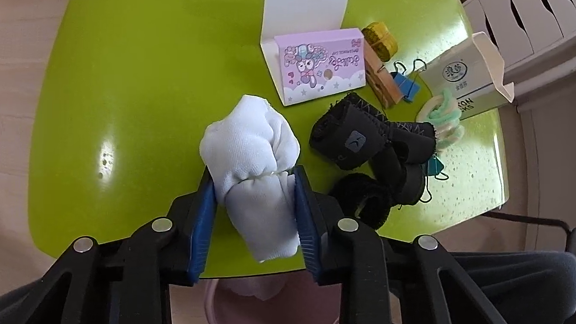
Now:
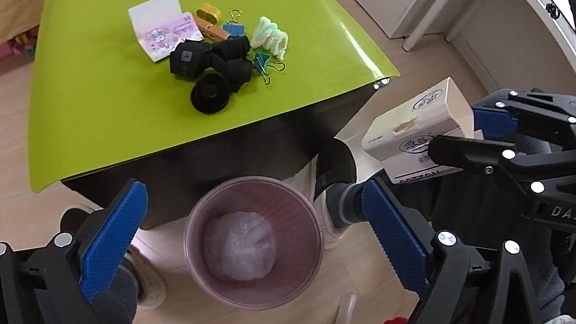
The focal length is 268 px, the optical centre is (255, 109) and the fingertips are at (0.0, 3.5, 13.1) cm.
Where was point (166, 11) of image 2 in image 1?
[325, 14]
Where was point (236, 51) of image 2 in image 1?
[423, 153]
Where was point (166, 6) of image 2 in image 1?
[326, 5]
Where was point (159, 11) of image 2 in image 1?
[316, 8]
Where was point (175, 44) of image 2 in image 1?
[326, 85]
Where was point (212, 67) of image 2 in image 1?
[377, 160]
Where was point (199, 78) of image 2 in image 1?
[350, 173]
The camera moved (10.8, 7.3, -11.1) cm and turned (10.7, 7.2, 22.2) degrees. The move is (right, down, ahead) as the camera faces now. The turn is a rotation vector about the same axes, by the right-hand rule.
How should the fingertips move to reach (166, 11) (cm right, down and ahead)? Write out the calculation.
Match in image 1: (325, 14)
Lens distortion: too large to triangulate
Depth ~ 28.6 cm
Right of the camera ~ -10.4 cm
Down from the camera ~ -11.4 cm
Offset = (right, down, depth) - fingertips = (-10.4, -11.4, 28.6) - (0.0, 3.5, 13.1) = (-10.4, -14.9, 15.5) cm
Between the fingers? no
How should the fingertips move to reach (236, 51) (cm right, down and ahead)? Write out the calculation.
Match in image 1: (423, 153)
Lens distortion: too large to triangulate
Depth ~ 25.3 cm
Right of the camera = (x - centre x) * depth / focal length = (236 - 255) * 25.3 / 268 = -1.8 cm
Down from the camera = (y - centre y) * depth / focal length = (51 - 109) * 25.3 / 268 = -5.5 cm
Offset = (right, down, depth) - fingertips = (-1.8, -5.5, 25.3) - (0.0, 3.5, 13.1) = (-1.8, -9.0, 12.2) cm
Between the fingers? no
